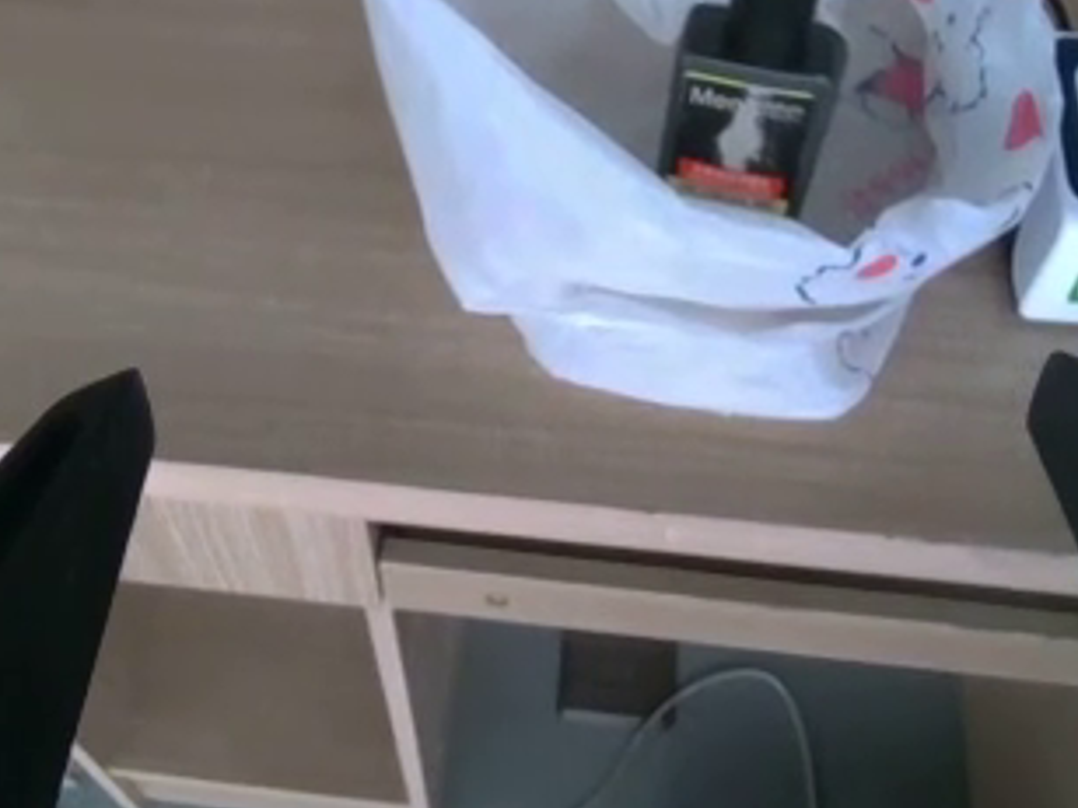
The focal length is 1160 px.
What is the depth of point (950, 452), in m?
0.452
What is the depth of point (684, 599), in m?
0.524
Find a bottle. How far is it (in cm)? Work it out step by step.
Location: (764, 57)
Edge pixels: (677, 54), (838, 86)
Apparent size = sqrt((838 - 677)^2 + (86 - 54)^2) = 164 px
Real size: about 6.0 cm
Depth = focal length * real size / apparent size = 1160 * 6.0 / 164 = 42.4 cm
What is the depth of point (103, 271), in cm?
49.7
